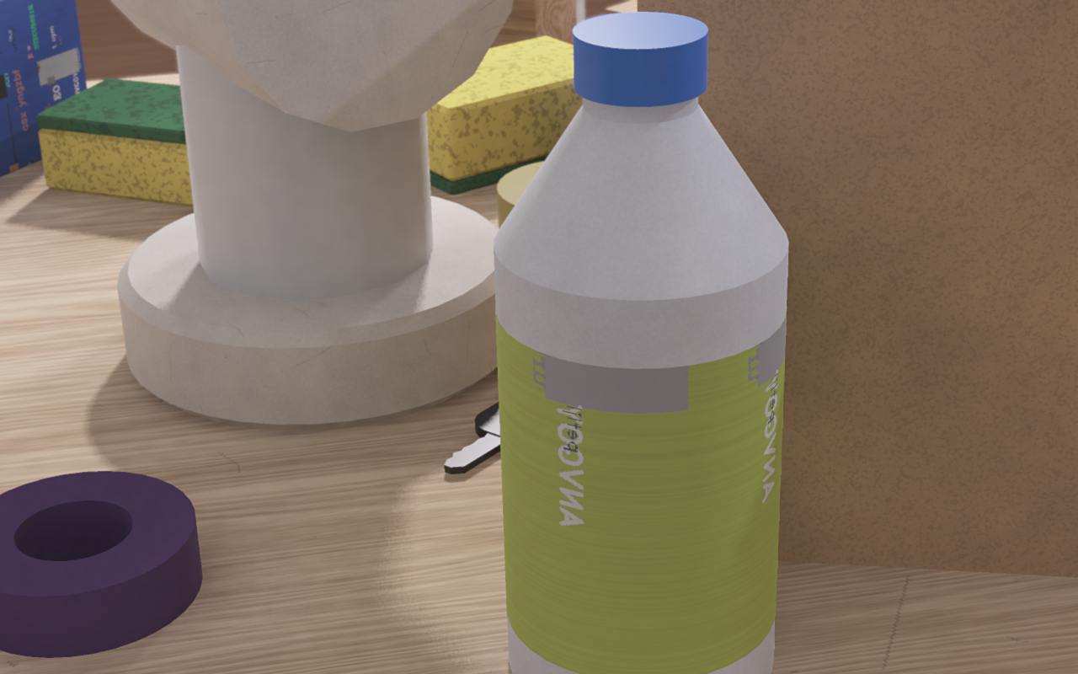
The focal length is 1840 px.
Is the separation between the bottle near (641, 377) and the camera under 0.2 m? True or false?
False.
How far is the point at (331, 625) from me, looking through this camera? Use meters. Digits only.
0.493
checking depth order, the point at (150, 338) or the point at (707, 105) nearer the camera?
point at (707, 105)
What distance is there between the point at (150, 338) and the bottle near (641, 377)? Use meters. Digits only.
0.245
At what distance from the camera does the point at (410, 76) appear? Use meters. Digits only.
0.568
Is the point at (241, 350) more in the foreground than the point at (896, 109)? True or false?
False.
